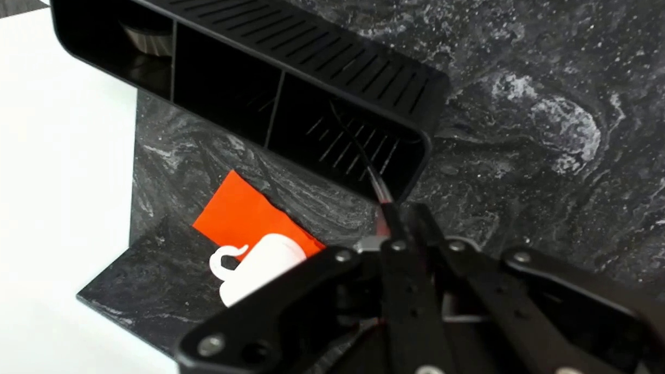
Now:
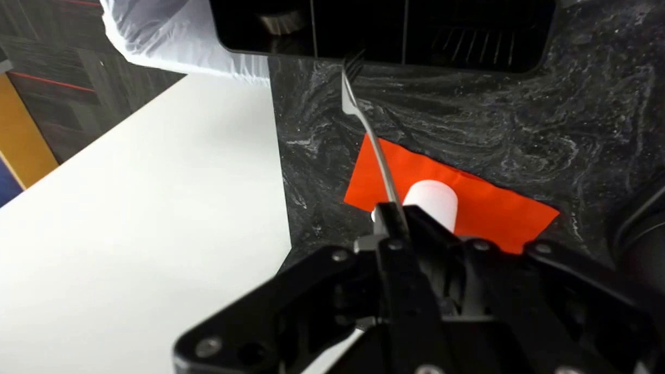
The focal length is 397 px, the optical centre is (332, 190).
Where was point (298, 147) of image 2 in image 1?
[156, 155]
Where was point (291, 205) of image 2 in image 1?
[137, 208]
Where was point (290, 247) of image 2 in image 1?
[126, 248]
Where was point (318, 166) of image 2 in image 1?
[174, 181]
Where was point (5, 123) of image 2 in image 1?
out of view
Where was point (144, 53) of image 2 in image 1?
out of view
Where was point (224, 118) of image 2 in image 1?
hidden
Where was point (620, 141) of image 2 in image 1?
hidden
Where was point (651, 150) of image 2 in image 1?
hidden
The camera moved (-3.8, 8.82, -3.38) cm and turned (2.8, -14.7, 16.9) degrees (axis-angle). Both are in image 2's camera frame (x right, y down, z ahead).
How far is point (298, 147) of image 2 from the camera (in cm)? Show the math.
Match in image 1: (156, 155)
Lens distortion: small
With the camera's turn undone = (156, 155) rotated by (-2.8, 14.7, -16.9) degrees = (267, 211)
Disparity in y = 211 - 147 = 64 px
Pixels from centre = 211 - 190 = 21 px
Depth = (focal length * move down - pixels from centre * move ahead) / disparity = (397 * 8.82 - 21 * (-3.38)) / 64 = (3501.54 - (-70.98)) / 64 = 3572.52 / 64 = 55.8 cm
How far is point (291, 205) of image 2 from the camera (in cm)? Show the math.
Match in image 1: (137, 208)
Lens distortion: small
With the camera's turn undone = (137, 208) rotated by (-2.8, 14.7, -16.9) degrees = (264, 263)
Disparity in y = 263 - 205 = 58 px
Pixels from centre = 263 - 190 = 73 px
Depth = (focal length * move down - pixels from centre * move ahead) / disparity = (397 * 8.82 - 73 * (-3.38)) / 58 = (3501.54 - (-246.74)) / 58 = 3748.28 / 58 = 64.6 cm
